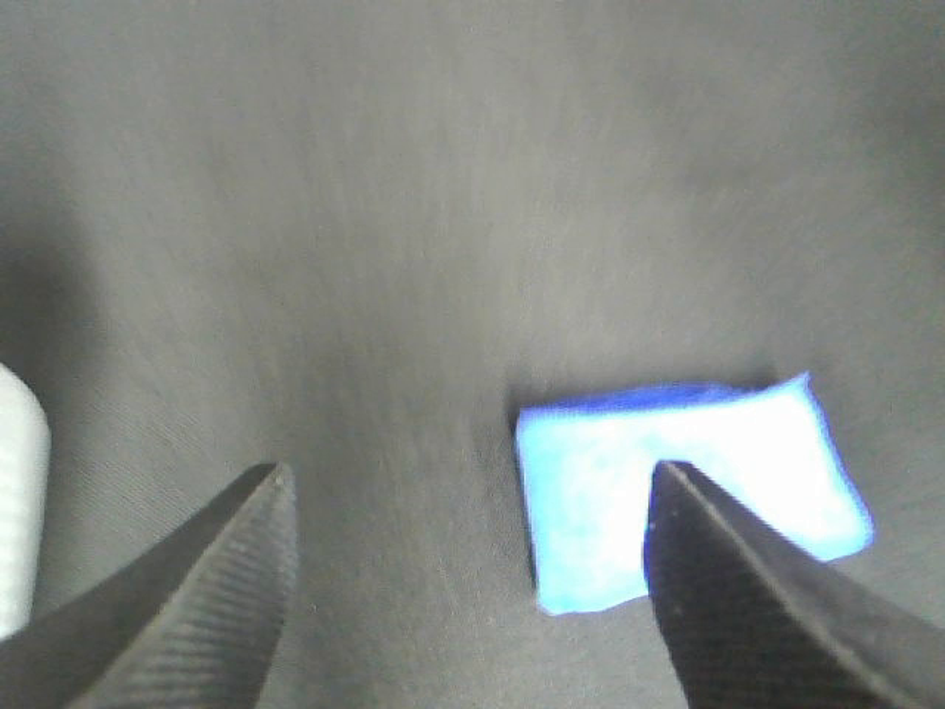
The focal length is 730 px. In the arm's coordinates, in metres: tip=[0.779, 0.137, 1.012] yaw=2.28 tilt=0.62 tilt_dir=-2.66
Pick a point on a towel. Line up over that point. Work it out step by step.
Towel: at (588, 449)
Going straight down, the gripper lands at: (374, 501)
Error right in the image ≈ 0.106 m
Error up in the image ≈ 0.027 m
Image right, in the arm's axes = (cos(yaw), sin(yaw)) = (cos(2.28), sin(2.28)) = (-0.651, 0.759)
Image up, in the arm's axes = (-sin(yaw), cos(yaw)) = (-0.759, -0.651)
Move = error right * image right + error up * image up = 0.106 * (-0.651, 0.759) + 0.027 * (-0.759, -0.651) = (-0.089, 0.063) m
New position = tip + move = (0.779, 0.137) + (-0.089, 0.063) = (0.690, 0.200) m
Length of the move = sqrt((-0.089)^2 + 0.063^2) = 0.109 m
Lined up before the move (within 0.02 m)? 0.109 >= 0.02, so no
